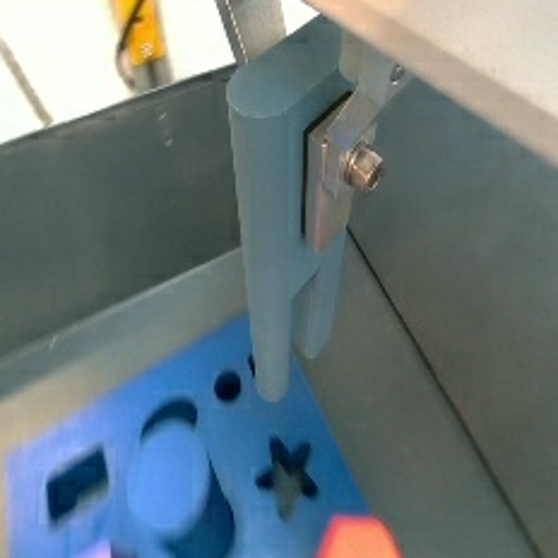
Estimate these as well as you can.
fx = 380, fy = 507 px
Which is the closer of the two, the surface at x=97, y=73 or the peg at x=275, y=234? Return JSON. -> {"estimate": "peg at x=275, y=234"}
Which is the closer of the two, the surface at x=361, y=503 or the surface at x=513, y=87? Return JSON. -> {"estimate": "surface at x=513, y=87"}
Which is the closer of the two, the surface at x=523, y=357 or the surface at x=162, y=186? Return JSON. -> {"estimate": "surface at x=523, y=357"}
Which is the closer of the two, the surface at x=131, y=49 or the surface at x=191, y=258? Return JSON. -> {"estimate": "surface at x=131, y=49"}
